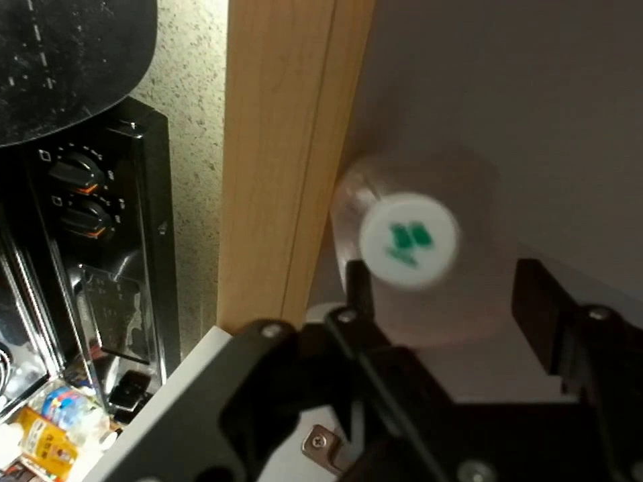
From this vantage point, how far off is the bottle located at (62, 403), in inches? The depth is 45.2 in.
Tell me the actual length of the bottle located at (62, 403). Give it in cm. Around 17.5 cm long.
